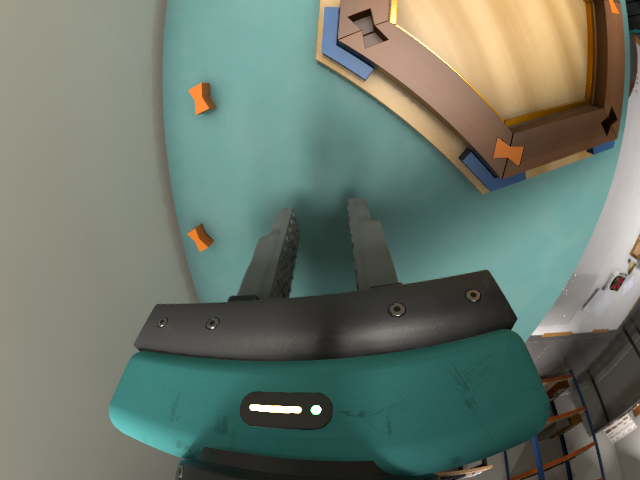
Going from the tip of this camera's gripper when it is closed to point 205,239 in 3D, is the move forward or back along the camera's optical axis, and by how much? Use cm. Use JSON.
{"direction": "forward", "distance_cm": 9.5}

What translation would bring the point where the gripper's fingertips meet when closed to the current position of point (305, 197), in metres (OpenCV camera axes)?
(-0.014, -0.023, 0.063)

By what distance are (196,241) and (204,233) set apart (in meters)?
0.012

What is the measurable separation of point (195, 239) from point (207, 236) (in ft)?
0.046

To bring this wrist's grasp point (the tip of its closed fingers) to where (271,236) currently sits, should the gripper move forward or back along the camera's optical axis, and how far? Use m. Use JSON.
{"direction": "back", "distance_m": 0.029}

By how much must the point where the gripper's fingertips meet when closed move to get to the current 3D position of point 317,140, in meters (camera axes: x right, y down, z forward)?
(-0.004, -0.064, 0.036)

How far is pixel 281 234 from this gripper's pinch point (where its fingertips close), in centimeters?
3.7

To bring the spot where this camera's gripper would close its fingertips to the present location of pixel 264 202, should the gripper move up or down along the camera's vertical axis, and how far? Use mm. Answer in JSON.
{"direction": "up", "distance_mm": 20}

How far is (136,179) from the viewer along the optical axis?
19.1cm

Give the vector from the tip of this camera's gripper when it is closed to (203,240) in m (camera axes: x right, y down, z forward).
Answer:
(-0.123, 0.015, 0.092)

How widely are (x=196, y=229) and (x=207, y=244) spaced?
0.065 ft

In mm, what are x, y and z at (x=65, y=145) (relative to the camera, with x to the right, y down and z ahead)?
(-183, -68, 105)

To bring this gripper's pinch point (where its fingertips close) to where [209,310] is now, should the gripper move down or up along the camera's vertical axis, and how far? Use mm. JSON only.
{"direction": "down", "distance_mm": 35}

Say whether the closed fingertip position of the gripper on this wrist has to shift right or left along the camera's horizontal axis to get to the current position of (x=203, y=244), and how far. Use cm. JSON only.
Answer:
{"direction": "left", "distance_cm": 12.3}

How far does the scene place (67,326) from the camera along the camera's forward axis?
0.119 metres

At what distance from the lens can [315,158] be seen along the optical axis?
19.6cm

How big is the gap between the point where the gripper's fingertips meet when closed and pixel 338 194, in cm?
6.3

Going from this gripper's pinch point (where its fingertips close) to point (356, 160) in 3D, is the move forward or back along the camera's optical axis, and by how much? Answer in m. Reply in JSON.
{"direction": "forward", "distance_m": 0.039}

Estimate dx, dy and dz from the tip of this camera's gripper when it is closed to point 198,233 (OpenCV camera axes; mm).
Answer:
(-127, 7, 88)

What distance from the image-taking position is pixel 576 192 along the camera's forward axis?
155mm
